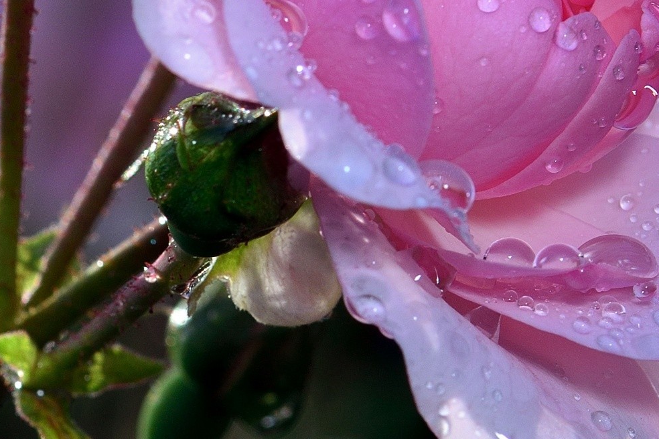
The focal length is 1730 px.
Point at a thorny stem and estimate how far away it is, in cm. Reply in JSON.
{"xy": [11, 114], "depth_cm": 16.9}
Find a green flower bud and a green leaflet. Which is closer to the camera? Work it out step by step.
Green flower bud: at (220, 173), depth ≈ 13.9 cm
Green leaflet: at (81, 376), depth ≈ 16.2 cm
Depths: 13.9 < 16.2
Closer to the camera: green flower bud
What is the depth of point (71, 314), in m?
0.161
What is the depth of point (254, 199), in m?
0.140
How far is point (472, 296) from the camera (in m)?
0.144
